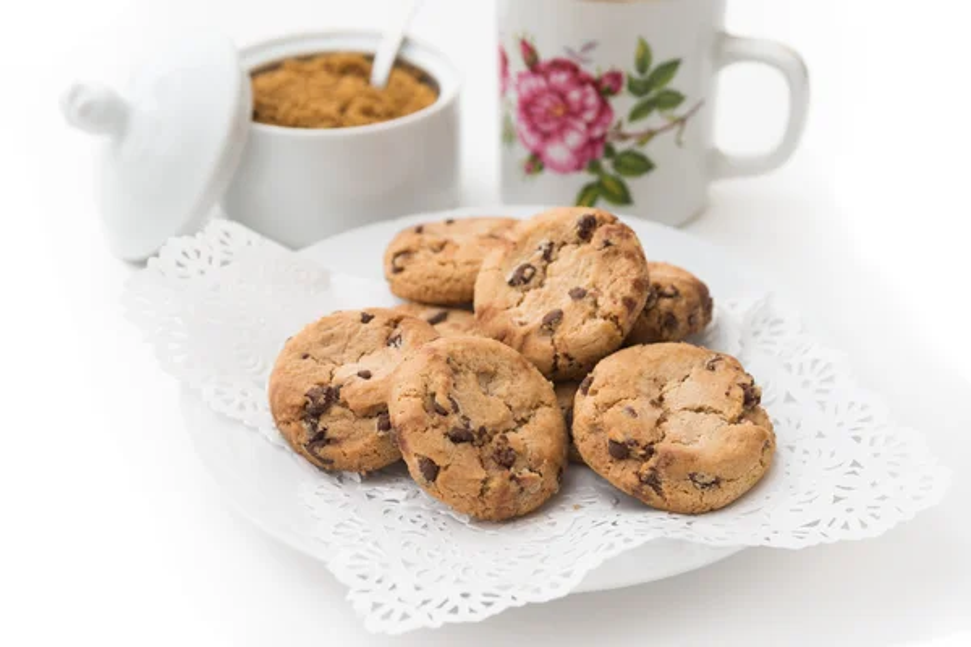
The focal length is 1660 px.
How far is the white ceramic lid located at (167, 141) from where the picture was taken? 66.9cm
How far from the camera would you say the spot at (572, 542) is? 50.5cm
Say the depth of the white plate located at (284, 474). 53.6cm
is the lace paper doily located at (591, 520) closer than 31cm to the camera no
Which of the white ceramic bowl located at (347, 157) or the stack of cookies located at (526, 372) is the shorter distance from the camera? the stack of cookies
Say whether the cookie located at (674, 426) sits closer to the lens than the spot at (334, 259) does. yes
